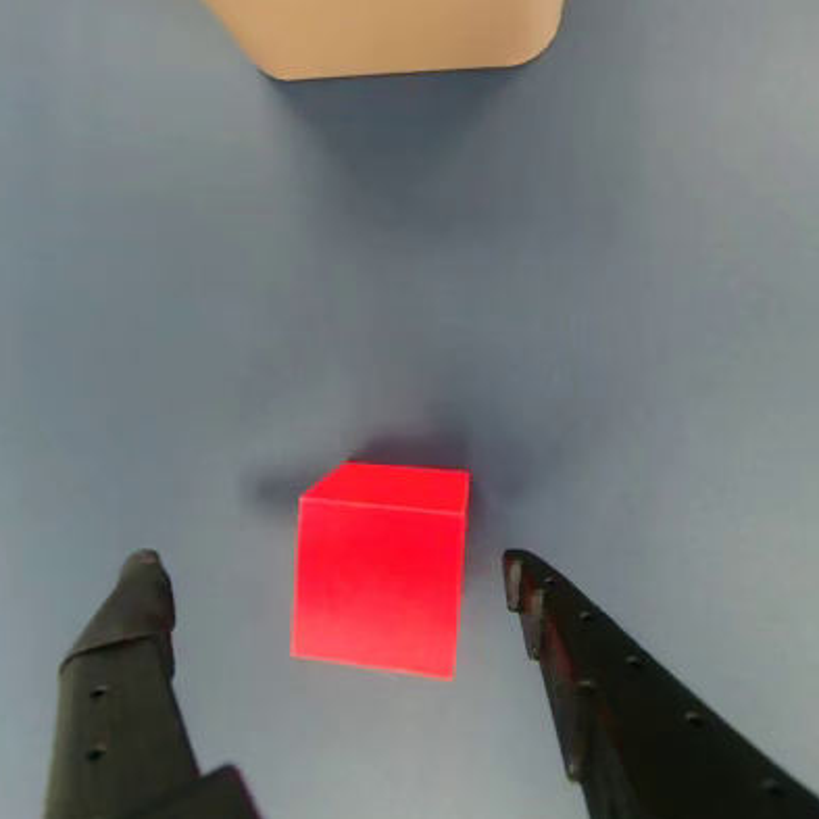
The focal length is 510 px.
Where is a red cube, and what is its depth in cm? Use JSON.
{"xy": [378, 526], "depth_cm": 11.0}
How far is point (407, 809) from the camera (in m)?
0.159
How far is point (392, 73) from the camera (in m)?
0.141
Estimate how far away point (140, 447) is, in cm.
15.9
